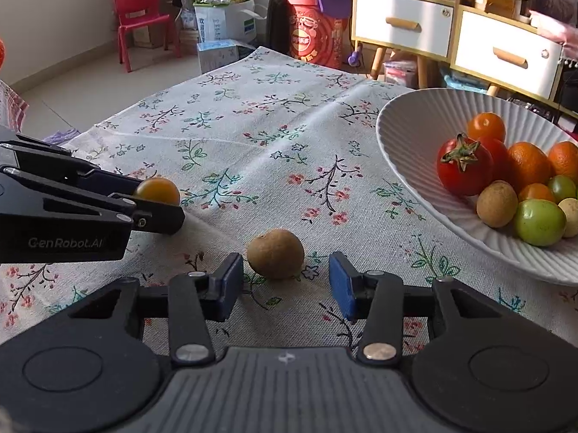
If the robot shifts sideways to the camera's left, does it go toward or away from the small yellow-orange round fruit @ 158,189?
Toward.
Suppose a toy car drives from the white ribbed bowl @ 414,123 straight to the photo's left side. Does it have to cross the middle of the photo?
Yes.
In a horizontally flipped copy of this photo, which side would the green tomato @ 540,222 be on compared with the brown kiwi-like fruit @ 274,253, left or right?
Left.
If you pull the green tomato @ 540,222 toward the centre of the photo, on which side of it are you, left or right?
Left.
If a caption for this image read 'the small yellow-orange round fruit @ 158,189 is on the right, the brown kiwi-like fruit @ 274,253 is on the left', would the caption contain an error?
Yes.
